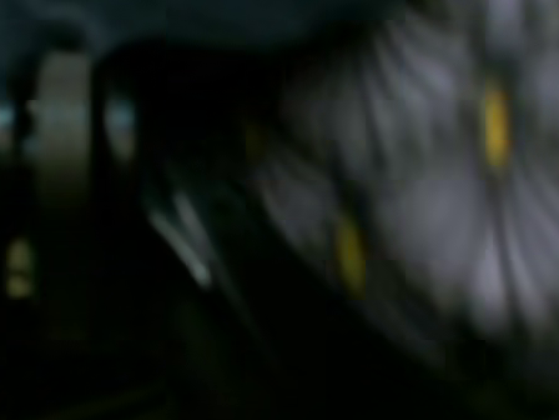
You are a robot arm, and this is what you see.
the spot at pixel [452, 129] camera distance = 0.11 meters.
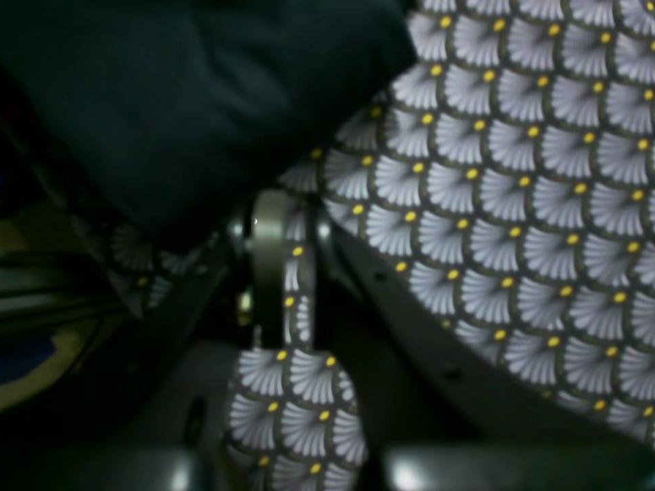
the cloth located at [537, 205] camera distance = 0.20 meters.
